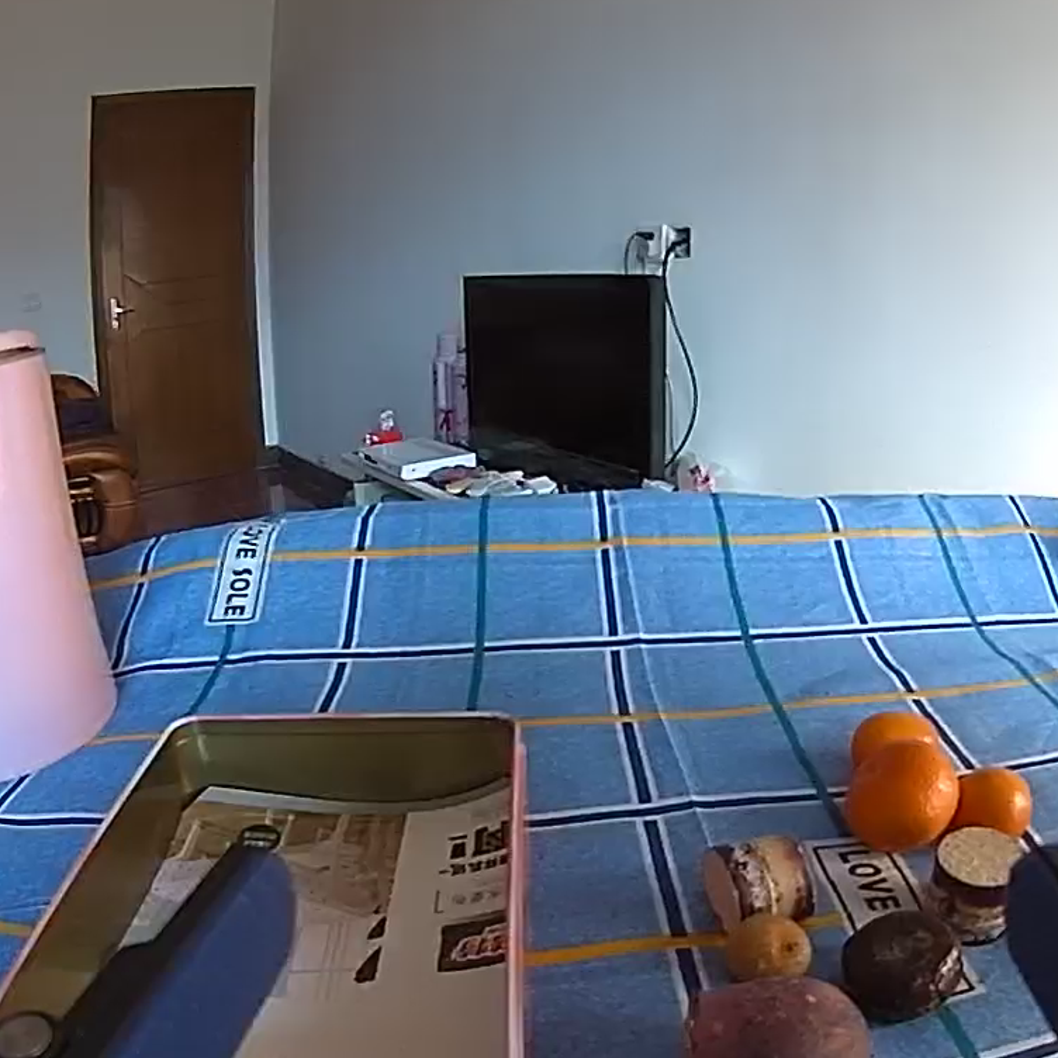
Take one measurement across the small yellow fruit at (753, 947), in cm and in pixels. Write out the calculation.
Physical span ≈ 2.7 cm
Opposite edges: (724, 950), (809, 942)
Apparent span = √((809 - 724)² + (950 - 942)²) = 85 px
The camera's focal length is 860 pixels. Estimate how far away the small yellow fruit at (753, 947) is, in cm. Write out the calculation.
Depth = focal length × physical span / apparent span = 860 × 2.7 / 85 = 27.3 cm
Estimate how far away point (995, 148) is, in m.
1.212
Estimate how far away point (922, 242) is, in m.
1.379
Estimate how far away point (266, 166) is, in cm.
376.0
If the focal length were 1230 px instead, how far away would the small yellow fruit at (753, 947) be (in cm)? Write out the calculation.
Depth = focal length × physical span / apparent span = 1230 × 2.7 / 85 = 39.1 cm
